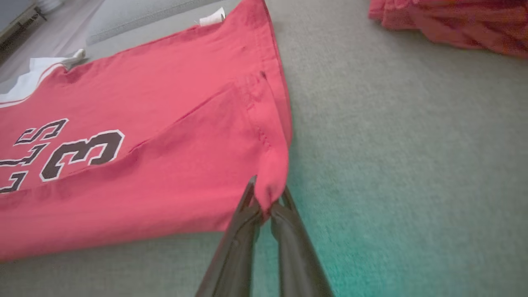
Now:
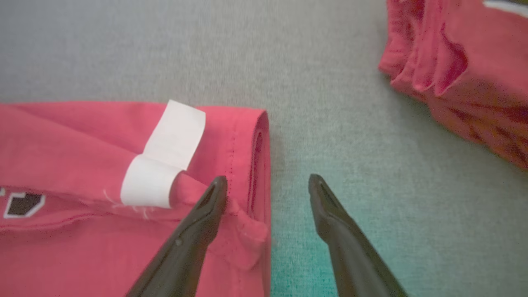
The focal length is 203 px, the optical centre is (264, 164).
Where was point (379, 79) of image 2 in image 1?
[372, 26]
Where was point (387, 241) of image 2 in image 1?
[415, 133]
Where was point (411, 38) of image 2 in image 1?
out of view
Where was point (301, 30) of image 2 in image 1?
[298, 13]
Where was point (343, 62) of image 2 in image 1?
[338, 23]
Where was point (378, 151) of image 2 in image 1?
[386, 72]
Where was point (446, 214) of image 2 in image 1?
[464, 103]
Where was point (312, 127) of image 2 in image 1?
[323, 68]
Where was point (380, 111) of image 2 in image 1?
[379, 46]
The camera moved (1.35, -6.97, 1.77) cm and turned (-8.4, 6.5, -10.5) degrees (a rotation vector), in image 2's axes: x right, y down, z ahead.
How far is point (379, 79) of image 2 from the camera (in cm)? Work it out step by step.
In image 1: (372, 26)
Lens distortion: small
With the camera's turn undone = (372, 26) rotated by (8.4, -6.5, 10.5) degrees = (380, 11)
Shift in y = 11 - 79 = -68 px
Pixels from centre = 11 - 164 = -153 px
Depth = (focal length · move down - pixels from centre · move ahead) / shift = (203 · (-6.97) - (-153) · 1.77) / (-68) = (-1414.91 - (-270.81)) / (-68) = -1144.1 / (-68) = 16.8 cm
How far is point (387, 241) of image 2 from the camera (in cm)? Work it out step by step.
In image 1: (415, 133)
Lens distortion: small
With the camera's turn undone = (415, 133) rotated by (8.4, -6.5, 10.5) degrees = (390, 130)
Shift in y = 130 - 241 = -111 px
Pixels from centre = 130 - 164 = -34 px
Depth = (focal length · move down - pixels from centre · move ahead) / shift = (203 · (-6.97) - (-34) · 1.77) / (-111) = (-1414.91 - (-60.18)) / (-111) = -1354.73 / (-111) = 12.2 cm
